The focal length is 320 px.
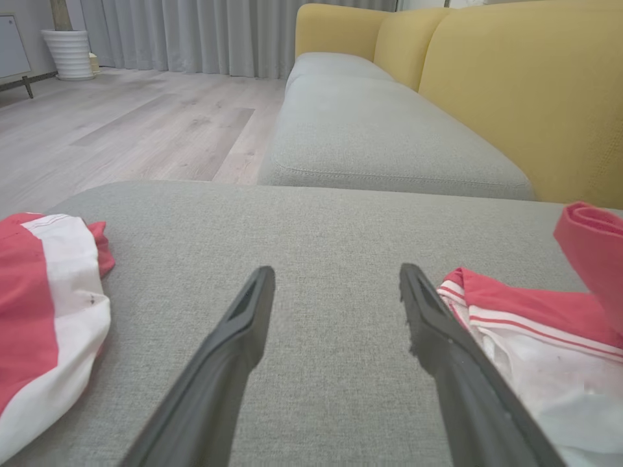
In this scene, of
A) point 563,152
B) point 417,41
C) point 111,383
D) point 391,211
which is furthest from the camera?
point 417,41

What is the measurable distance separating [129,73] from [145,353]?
12.276 feet

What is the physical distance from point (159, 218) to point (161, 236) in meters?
0.038

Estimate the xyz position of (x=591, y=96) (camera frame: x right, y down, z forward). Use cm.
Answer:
(51.9, -25.6, 54.4)

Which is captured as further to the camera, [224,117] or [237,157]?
[224,117]

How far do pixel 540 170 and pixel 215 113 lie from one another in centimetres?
197.8

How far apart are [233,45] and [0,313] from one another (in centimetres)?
377.2

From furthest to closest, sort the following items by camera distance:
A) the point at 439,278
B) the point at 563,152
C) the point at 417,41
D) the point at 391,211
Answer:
the point at 417,41 > the point at 563,152 > the point at 391,211 > the point at 439,278

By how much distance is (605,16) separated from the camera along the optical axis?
0.548 meters

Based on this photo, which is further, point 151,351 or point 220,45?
point 220,45

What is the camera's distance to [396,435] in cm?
16.5

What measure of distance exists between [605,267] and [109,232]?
38.2 centimetres

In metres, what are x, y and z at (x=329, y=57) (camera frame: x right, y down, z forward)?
(0.126, -1.175, 2.147)

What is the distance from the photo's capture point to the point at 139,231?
32.2 cm

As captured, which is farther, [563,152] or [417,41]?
[417,41]

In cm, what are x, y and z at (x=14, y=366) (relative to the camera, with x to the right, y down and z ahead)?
(-16.0, 7.1, 17.1)

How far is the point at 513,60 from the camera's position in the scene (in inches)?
31.13

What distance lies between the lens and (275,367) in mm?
196

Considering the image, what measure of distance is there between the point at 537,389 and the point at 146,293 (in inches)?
10.73

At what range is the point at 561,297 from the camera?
212 mm

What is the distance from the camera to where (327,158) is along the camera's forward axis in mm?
604

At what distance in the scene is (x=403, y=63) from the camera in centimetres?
166.6

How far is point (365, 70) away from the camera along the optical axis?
1.757 metres
